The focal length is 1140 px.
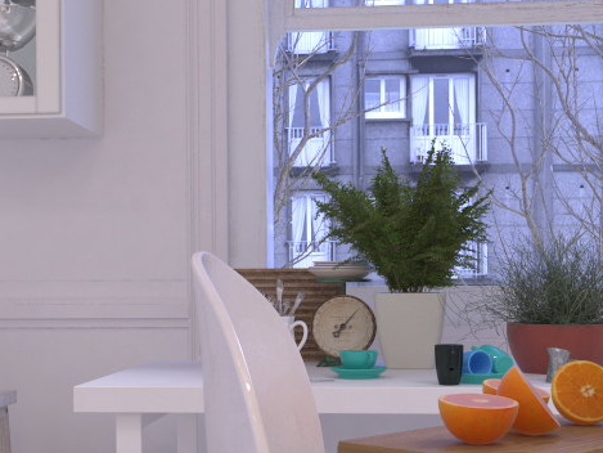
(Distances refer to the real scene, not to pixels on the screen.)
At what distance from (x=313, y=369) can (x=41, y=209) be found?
1.08 m

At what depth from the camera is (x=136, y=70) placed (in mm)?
3248

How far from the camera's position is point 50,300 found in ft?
10.5

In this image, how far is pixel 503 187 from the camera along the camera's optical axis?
21.2 feet

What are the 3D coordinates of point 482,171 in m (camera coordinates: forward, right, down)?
(6.48, 1.02, -0.30)

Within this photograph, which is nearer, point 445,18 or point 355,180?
point 445,18

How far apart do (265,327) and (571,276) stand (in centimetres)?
150

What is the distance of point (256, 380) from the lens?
106 centimetres

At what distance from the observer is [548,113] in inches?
255

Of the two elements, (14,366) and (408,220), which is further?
(14,366)

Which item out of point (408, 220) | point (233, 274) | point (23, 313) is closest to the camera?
point (233, 274)

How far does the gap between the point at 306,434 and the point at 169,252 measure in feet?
6.94

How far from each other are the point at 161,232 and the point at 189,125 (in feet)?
1.02

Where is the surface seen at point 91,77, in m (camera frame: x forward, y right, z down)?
(3.13, -0.57, -0.40)

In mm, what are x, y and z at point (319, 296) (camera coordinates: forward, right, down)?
(2869, 45, 177)

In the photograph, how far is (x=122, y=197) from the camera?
3232 mm

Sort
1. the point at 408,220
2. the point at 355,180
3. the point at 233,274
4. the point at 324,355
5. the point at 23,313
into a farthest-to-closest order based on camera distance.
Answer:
the point at 355,180
the point at 23,313
the point at 324,355
the point at 408,220
the point at 233,274

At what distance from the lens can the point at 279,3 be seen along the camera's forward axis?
11.0 ft

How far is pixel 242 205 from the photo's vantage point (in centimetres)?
324

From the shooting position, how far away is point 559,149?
6.46m

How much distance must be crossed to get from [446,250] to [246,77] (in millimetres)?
1003

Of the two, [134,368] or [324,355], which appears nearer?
[134,368]

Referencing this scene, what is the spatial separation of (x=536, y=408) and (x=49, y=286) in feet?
7.45
